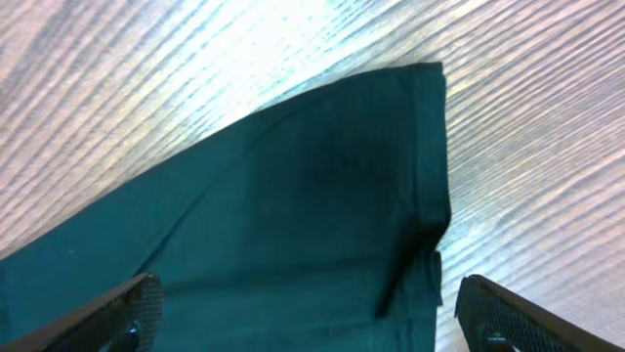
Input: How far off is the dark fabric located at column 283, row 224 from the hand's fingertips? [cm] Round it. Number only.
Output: 14
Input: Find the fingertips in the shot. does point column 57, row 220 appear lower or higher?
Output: higher
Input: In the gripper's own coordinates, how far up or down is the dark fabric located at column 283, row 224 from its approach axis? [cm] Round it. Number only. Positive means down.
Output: 6
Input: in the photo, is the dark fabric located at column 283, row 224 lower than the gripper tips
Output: no
